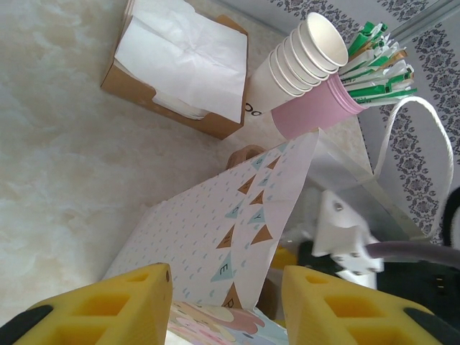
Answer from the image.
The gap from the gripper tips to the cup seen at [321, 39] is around 42 cm.
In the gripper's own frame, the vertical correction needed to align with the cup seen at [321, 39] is 7 cm up.
